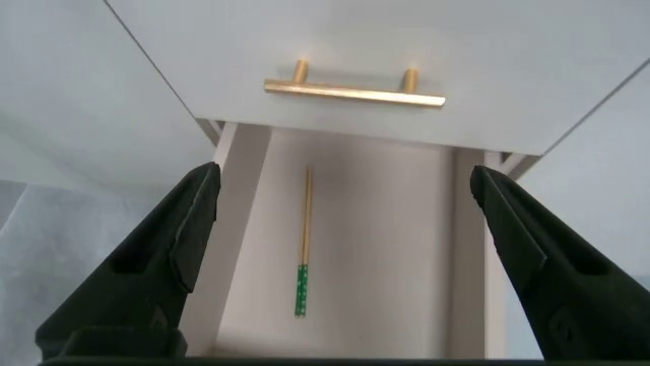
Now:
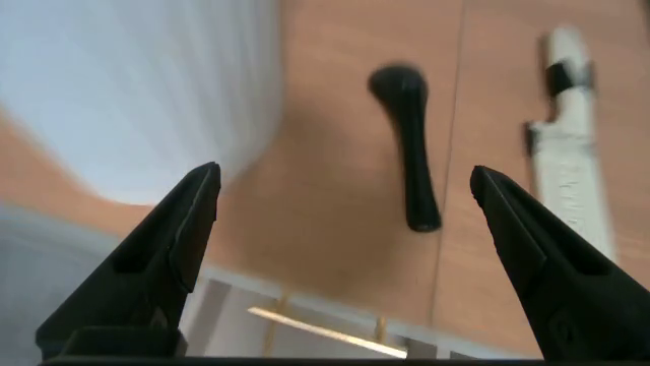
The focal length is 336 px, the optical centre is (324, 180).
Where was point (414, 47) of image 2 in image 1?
out of view
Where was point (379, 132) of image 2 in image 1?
out of view
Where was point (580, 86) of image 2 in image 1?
out of view
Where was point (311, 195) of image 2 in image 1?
out of view
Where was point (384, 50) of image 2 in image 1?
out of view
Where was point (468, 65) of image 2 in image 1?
out of view
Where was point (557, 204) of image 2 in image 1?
out of view
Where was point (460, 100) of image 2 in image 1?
out of view
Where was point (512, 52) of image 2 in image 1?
out of view
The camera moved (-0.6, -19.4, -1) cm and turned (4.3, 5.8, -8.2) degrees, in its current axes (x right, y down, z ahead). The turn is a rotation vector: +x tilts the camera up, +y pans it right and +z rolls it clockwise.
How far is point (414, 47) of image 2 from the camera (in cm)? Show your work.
Match in image 1: out of view, so can't triangulate
Estimated depth ≈ 29.4 cm
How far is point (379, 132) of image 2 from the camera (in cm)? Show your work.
Match in image 1: out of view, so can't triangulate
Estimated depth ≈ 24.0 cm
